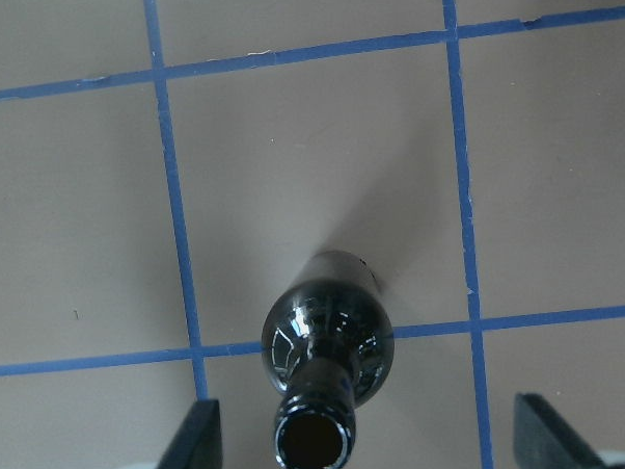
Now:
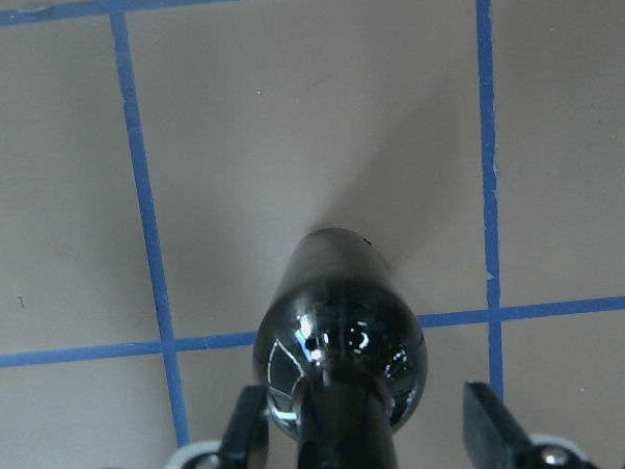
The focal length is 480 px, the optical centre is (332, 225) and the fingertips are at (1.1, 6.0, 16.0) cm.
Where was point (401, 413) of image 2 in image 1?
[370, 385]
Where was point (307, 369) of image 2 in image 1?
[297, 342]
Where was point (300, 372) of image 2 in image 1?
[291, 346]
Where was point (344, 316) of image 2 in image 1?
[329, 308]
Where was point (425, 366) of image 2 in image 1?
[391, 353]
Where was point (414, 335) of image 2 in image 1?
[384, 327]
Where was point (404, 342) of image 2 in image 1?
[375, 332]
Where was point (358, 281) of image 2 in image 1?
[343, 283]
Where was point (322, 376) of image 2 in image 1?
[307, 346]
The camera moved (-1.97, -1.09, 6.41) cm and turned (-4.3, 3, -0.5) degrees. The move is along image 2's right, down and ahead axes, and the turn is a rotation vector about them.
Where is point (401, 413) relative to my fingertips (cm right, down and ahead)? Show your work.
In image 1: (370, 385)
Lens distortion: small
Without the rotation = (370, 385) rotated by (4.3, -3, 0.5) degrees = (343, 346)
Disparity in y = 346 - 413 = -67 px
Pixels from centre = 346 - 225 = 121 px
Depth = (focal length * move down - pixels from centre * move ahead) / disparity = (480 * (-1.09) - 121 * 6.41) / (-67) = (-523.2 - 775.61) / (-67) = -1298.81 / (-67) = 19.4 cm
Right of the camera = (x - centre x) * depth / focal length = (401 - 332) * 19.4 / 480 = 2.8 cm
Down from the camera = (y - centre y) * depth / focal length = (413 - 225) * 19.4 / 480 = 7.6 cm
Offset = (right, down, depth) - fingertips = (2.8, 7.6, 19.4) - (1.1, 6.0, 16.0) = (1.7, 1.6, 3.4) cm
Between the fingers? no
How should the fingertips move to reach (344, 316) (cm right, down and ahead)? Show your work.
In image 1: (329, 308)
Lens distortion: small
Without the rotation = (329, 308) rotated by (4.3, -3, 0.5) degrees = (303, 271)
Disparity in y = 271 - 316 = -45 px
Pixels from centre = 271 - 225 = 46 px
Depth = (focal length * move down - pixels from centre * move ahead) / disparity = (480 * (-1.09) - 46 * 6.41) / (-45) = (-523.2 - 294.86) / (-45) = -818.06 / (-45) = 18.2 cm
Right of the camera = (x - centre x) * depth / focal length = (344 - 332) * 18.2 / 480 = 0.5 cm
Down from the camera = (y - centre y) * depth / focal length = (316 - 225) * 18.2 / 480 = 3.5 cm
Offset = (right, down, depth) - fingertips = (0.5, 3.5, 18.2) - (1.1, 6.0, 16.0) = (-0.6, -2.5, 2.2) cm
Between the fingers? no
